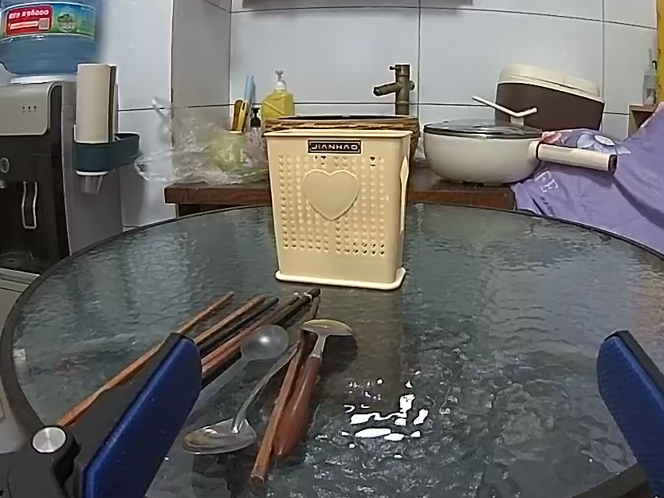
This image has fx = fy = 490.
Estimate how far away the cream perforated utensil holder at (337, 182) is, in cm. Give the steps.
Actual size ≈ 13.5 cm
Opposite edges: (273, 203), (404, 209)
Size in pixels = √((404 - 273)² + (209 - 203)²) = 131 px
Depth = focal length · actual size / size in pixels = 490 · 13.5 / 131 = 50.5 cm
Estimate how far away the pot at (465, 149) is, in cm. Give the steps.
Actual size ≈ 41.4 cm
Opposite edges: (424, 152), (609, 152)
Size in pixels = 609 - 424 = 185 px
Depth = focal length · actual size / size in pixels = 490 · 41.4 / 185 = 109.7 cm
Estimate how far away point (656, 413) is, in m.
0.082
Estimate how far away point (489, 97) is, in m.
1.469
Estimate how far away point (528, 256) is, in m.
0.604
